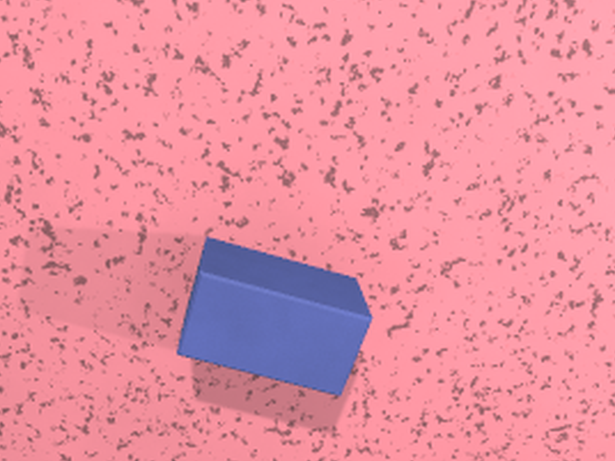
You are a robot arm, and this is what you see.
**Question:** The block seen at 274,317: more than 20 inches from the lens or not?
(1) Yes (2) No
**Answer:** (2) No

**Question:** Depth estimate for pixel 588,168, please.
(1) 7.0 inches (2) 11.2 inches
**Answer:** (2) 11.2 inches

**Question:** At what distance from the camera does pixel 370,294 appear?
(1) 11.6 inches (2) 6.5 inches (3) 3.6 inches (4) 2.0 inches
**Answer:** (1) 11.6 inches

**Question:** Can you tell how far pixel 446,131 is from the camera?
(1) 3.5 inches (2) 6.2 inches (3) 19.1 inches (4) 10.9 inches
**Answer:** (4) 10.9 inches

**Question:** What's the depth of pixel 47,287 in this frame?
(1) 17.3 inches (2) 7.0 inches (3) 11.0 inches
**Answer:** (3) 11.0 inches

